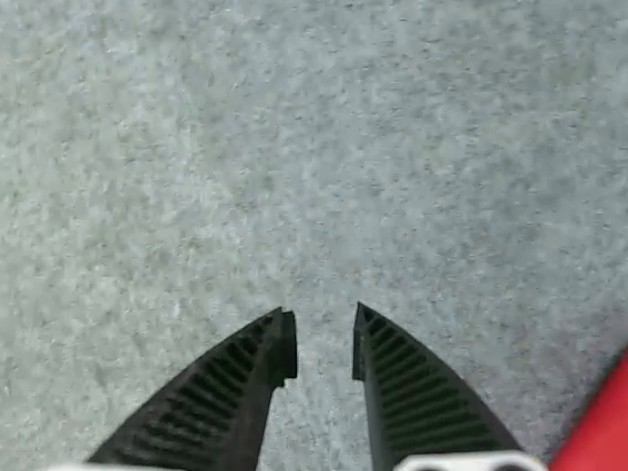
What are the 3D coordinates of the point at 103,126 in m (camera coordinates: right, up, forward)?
(-0.118, 0.061, 0.284)

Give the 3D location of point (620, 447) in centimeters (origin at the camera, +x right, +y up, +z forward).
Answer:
(15.9, -11.0, 25.8)

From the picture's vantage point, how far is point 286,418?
0.28 meters

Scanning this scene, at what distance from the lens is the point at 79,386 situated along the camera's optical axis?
288 mm

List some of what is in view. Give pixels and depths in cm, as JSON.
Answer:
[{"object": "red shirt", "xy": [627, 422], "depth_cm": 25.8}]

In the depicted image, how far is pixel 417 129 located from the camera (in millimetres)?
268

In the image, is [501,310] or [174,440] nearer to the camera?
[174,440]

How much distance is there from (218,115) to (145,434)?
215mm

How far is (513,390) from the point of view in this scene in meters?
0.28

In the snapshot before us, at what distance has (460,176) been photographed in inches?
10.56

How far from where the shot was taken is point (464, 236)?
0.887 feet

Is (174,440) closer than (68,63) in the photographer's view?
Yes

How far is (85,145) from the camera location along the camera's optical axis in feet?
0.94

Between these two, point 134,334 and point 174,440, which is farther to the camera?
point 134,334

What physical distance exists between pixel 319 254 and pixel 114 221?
11.7 cm

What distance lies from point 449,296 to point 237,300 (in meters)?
0.12

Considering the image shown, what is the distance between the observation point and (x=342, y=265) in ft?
0.91
